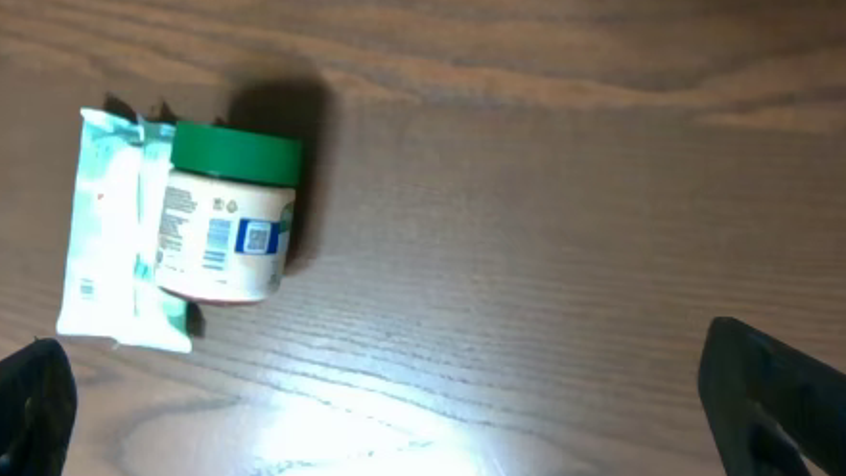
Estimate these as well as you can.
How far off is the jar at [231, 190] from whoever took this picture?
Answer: Close to 292 millimeters.
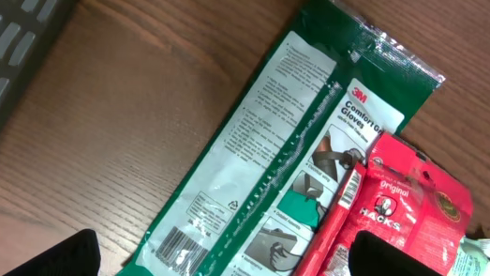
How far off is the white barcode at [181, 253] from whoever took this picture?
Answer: Close to 258 millimeters.
